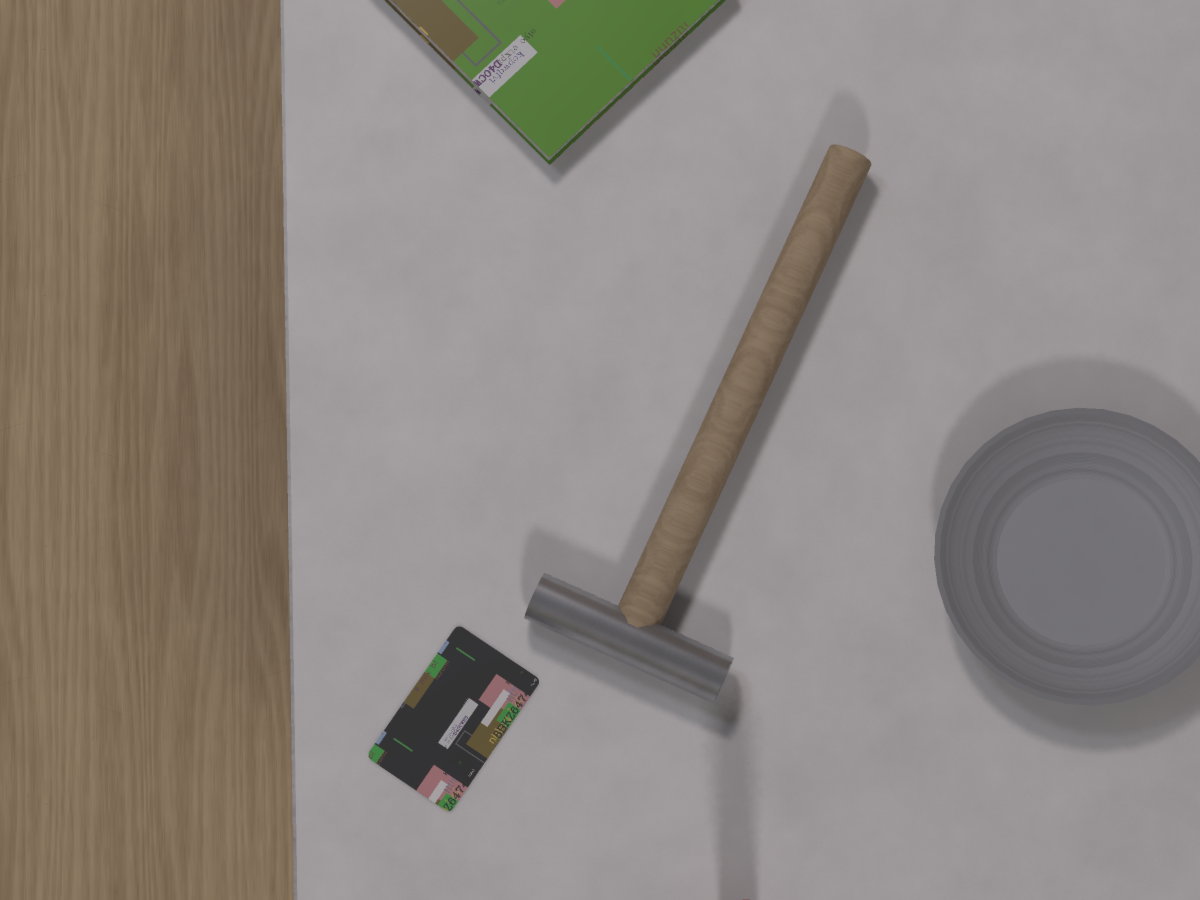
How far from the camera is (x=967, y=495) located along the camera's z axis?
2.32 metres

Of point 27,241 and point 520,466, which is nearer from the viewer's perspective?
point 520,466

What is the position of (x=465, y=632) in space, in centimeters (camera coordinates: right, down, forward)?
(-7.2, 9.7, 232.6)

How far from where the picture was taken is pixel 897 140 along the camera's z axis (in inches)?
93.83

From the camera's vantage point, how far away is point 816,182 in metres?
2.36

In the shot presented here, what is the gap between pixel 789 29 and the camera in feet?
7.86

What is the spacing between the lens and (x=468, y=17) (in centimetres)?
238.0

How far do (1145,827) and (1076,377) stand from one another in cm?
24.6

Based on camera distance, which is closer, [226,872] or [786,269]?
[786,269]

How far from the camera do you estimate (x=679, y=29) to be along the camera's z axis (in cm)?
237.9

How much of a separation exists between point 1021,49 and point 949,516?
0.27 meters

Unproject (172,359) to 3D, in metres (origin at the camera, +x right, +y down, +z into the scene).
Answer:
(-0.304, -0.064, 3.104)

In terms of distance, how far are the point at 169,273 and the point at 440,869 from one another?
3.001 ft

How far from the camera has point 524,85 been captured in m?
2.37

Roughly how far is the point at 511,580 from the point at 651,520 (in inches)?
3.22

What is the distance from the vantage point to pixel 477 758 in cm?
231.2
